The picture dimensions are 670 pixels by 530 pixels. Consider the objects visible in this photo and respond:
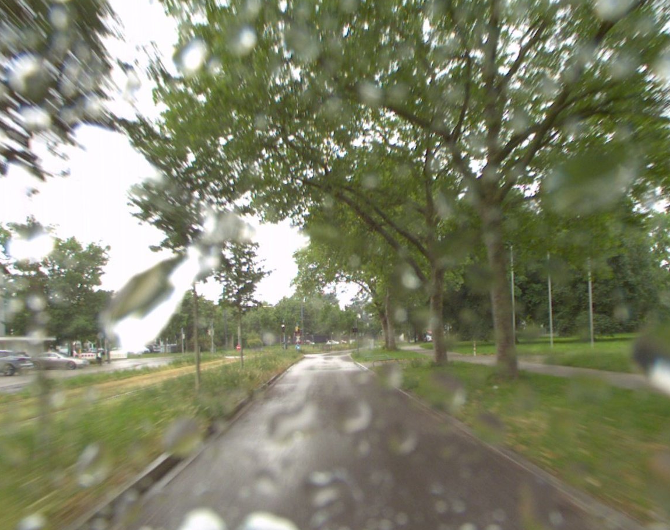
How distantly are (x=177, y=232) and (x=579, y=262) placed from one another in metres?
20.2

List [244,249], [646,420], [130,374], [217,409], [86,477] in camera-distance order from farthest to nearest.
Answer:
[130,374] > [244,249] > [217,409] > [646,420] > [86,477]

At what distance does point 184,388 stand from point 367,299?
41052mm

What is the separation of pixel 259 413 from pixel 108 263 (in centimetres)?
4689

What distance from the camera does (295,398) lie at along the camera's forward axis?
14278 mm

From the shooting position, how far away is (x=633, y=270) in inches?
1778

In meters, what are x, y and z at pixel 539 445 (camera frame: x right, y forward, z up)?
(2.65, 7.21, -2.31)

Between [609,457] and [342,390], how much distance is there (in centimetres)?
1098

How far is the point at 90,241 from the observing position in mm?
55339

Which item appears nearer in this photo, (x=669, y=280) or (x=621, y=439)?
(x=621, y=439)

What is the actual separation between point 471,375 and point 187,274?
9.33 metres

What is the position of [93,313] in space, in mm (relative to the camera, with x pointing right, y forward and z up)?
(-21970, 50326, -4347)

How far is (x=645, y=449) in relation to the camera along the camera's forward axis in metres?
6.39

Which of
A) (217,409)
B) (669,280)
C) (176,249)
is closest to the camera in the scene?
(217,409)

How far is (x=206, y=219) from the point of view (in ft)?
45.3

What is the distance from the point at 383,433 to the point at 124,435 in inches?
156

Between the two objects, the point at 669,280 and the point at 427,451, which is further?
the point at 669,280

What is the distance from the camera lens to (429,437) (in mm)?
8598

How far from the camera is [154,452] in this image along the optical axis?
688 centimetres

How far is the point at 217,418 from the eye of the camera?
32.8 ft

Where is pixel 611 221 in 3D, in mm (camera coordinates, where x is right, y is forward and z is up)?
(9521, 20242, 1414)

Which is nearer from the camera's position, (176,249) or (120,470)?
(120,470)

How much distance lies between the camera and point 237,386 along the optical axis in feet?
46.3
